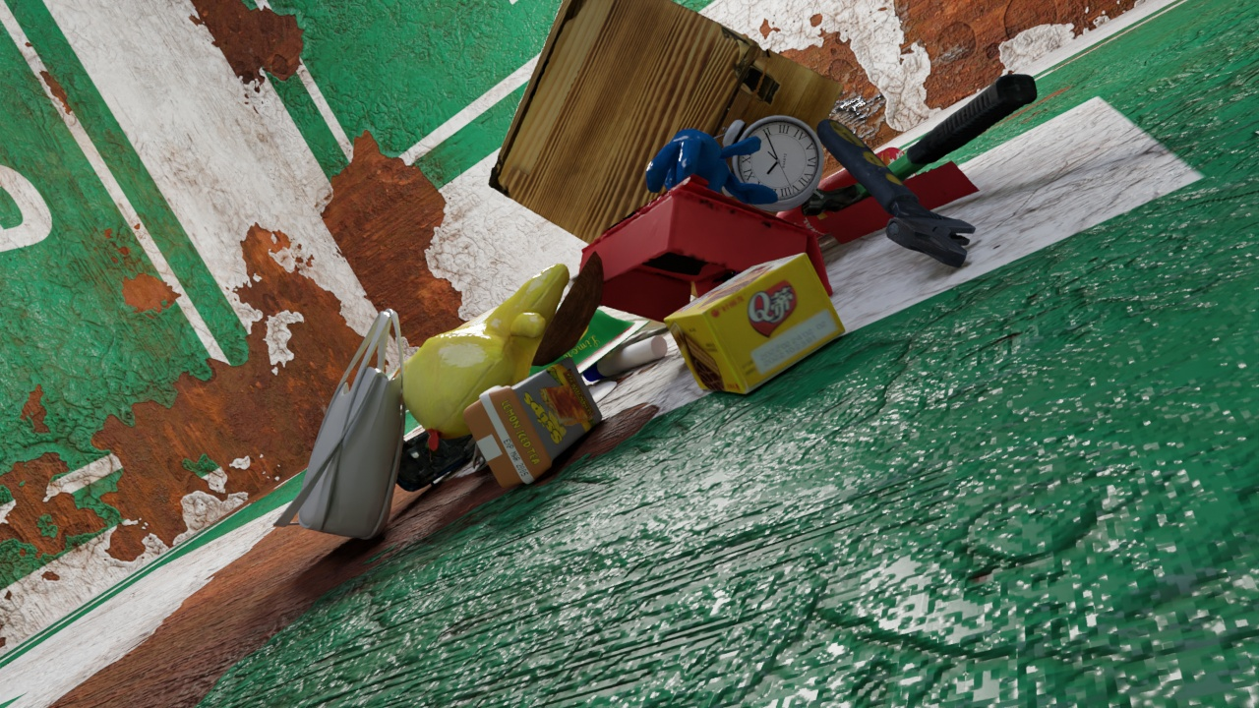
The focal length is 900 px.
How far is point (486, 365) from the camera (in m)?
0.77
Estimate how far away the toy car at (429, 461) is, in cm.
95.2
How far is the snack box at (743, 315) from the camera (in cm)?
62.5
